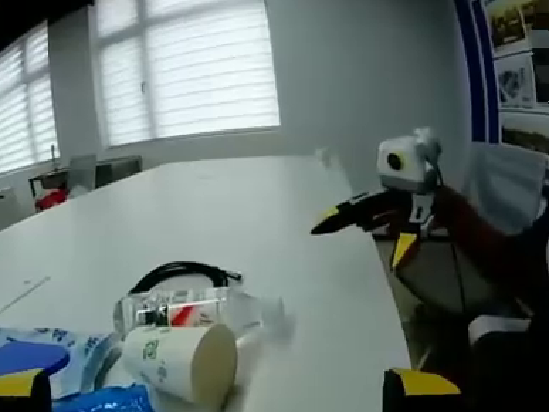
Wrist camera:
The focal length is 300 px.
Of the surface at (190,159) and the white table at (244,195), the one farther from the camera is the surface at (190,159).
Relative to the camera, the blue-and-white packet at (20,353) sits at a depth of two hundred sixteen millimetres.
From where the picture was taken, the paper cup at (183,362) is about one hundred eighty-one millimetres away.
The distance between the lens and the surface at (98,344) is two hundred forty millimetres.
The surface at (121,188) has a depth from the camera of one thousand one hundred ninety-four millimetres.
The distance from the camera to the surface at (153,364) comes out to one hundred ninety-two millimetres.
